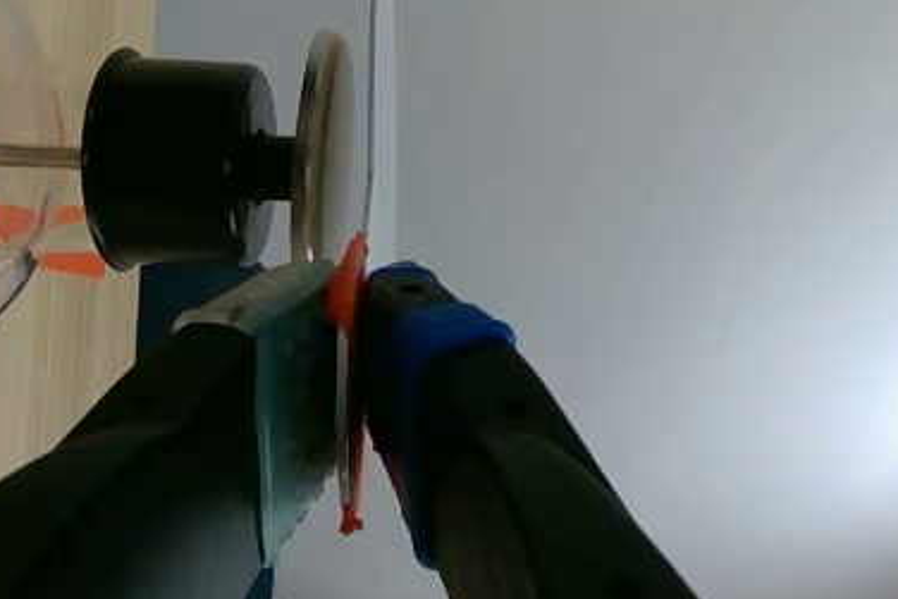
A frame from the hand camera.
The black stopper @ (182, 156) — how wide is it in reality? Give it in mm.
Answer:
33 mm
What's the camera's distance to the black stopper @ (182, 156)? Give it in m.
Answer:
0.149 m
